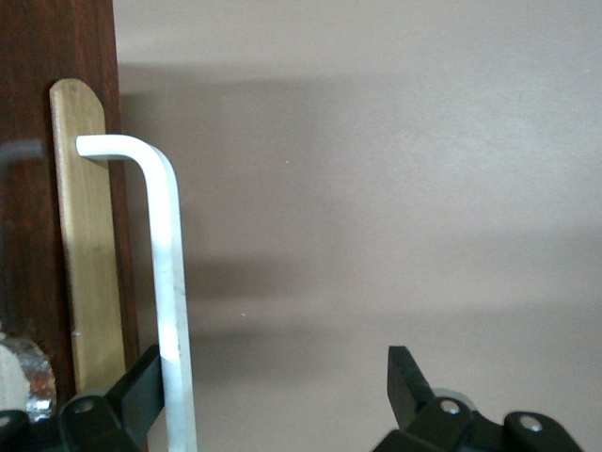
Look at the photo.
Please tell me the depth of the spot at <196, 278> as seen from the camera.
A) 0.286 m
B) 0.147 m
A)

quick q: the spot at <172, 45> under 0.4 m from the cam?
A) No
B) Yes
B)

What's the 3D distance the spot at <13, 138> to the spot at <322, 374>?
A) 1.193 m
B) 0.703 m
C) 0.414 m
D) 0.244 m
D)

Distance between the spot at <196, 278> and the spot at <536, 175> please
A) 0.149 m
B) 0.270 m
B)

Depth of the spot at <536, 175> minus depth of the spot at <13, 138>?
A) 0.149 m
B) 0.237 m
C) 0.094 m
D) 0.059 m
A)

